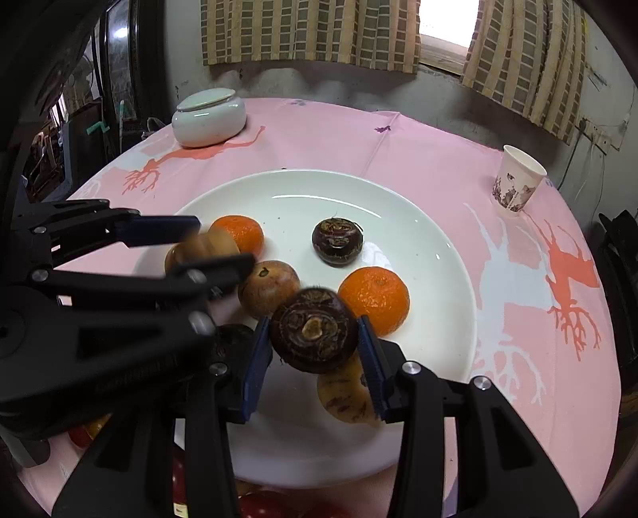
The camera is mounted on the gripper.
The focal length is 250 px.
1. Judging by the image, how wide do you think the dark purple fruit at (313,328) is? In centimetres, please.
3.8 centimetres
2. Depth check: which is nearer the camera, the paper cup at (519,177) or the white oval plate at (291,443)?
The white oval plate
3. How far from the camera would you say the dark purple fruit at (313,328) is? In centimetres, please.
10.4 centimetres
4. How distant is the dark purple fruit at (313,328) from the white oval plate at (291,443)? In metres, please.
0.076 metres
